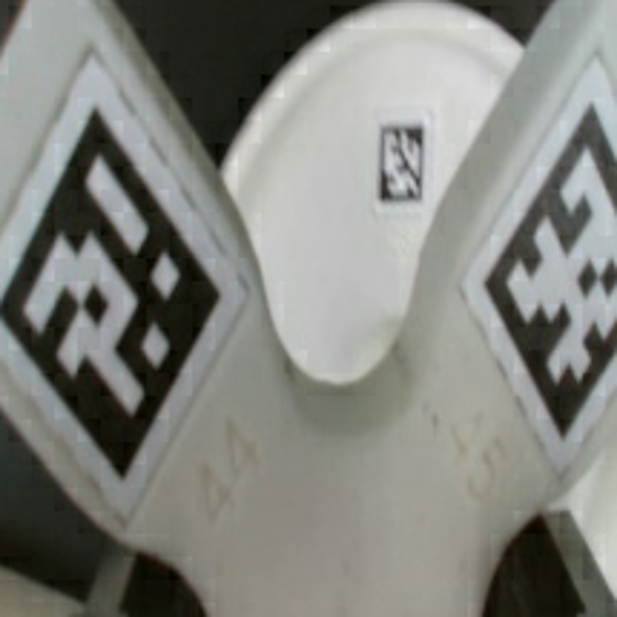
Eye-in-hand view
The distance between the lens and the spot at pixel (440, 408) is 6.8 centimetres.
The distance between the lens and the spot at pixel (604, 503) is 21.3 centimetres.
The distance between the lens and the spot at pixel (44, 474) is 21.0 centimetres.
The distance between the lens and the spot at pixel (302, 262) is 20.4 centimetres.
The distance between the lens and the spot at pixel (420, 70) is 19.4 centimetres.
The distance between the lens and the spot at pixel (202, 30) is 19.2 centimetres.
